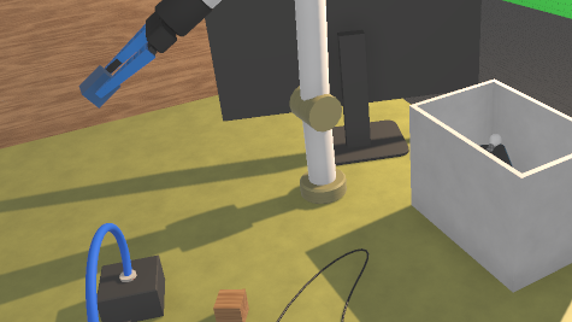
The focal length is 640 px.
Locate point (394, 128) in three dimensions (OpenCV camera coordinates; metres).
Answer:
(0.261, -0.078, 1.510)

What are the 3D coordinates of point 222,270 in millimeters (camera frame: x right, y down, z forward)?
(-108, 191, 1154)

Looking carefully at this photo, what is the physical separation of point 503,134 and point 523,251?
0.311 metres

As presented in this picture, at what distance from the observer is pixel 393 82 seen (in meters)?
1.407

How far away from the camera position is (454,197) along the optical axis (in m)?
1.087

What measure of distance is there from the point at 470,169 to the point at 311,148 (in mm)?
346

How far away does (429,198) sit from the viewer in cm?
117.3

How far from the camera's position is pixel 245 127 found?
63.93 inches

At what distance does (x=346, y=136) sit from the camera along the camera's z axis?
1.445m

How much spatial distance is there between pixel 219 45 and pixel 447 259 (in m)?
0.635

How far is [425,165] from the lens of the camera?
3.771 ft

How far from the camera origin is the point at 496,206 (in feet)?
3.203

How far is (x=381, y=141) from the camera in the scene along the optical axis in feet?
4.795

